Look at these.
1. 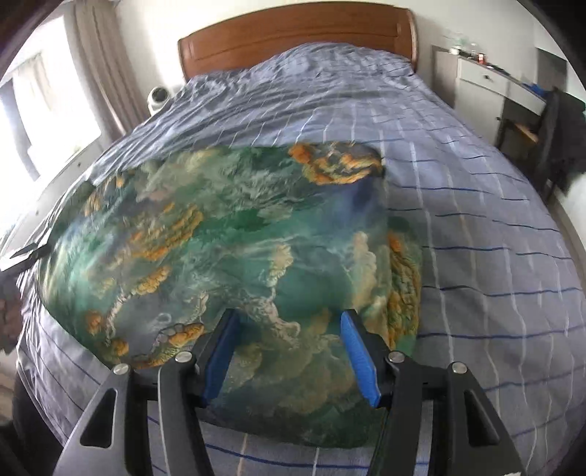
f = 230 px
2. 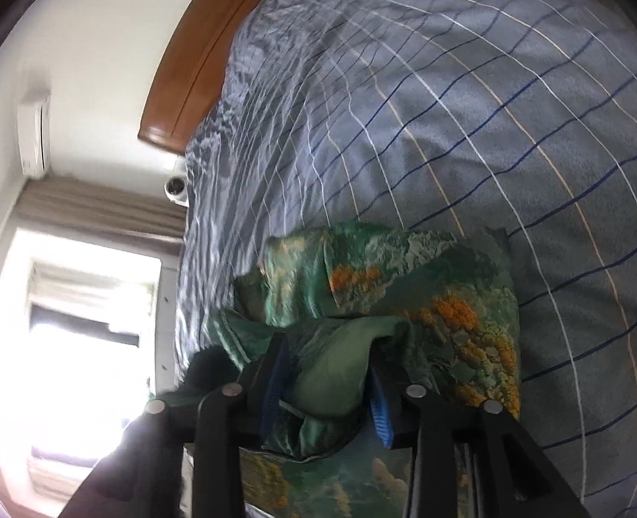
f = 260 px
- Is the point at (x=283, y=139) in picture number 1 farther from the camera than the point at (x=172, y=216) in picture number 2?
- No
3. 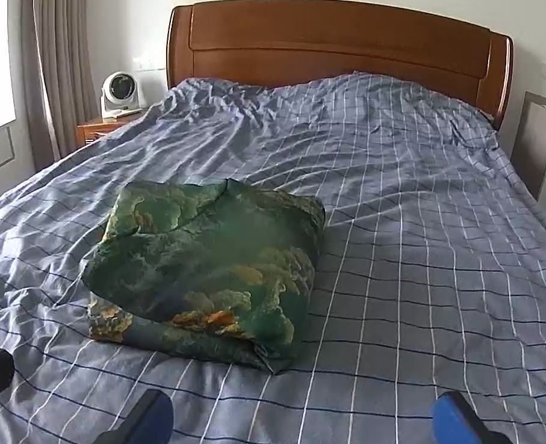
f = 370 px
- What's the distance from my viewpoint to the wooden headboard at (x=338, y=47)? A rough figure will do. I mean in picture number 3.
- ~1919 mm
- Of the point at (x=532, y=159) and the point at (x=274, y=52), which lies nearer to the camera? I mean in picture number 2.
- The point at (x=532, y=159)
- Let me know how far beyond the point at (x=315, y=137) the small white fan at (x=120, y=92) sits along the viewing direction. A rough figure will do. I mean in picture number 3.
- ~1030 mm
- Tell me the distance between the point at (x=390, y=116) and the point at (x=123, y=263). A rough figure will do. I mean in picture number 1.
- ~596 mm
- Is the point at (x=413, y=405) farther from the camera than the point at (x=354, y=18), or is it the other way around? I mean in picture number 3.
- The point at (x=354, y=18)
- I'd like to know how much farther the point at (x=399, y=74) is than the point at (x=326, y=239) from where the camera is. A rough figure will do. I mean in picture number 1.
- ~664 mm
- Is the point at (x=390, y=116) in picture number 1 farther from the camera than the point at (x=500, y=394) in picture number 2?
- Yes
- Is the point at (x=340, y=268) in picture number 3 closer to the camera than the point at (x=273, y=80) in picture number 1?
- Yes
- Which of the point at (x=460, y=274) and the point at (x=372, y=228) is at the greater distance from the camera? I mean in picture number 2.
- The point at (x=372, y=228)
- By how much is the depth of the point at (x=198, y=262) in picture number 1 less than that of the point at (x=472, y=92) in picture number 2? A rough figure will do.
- 40 mm
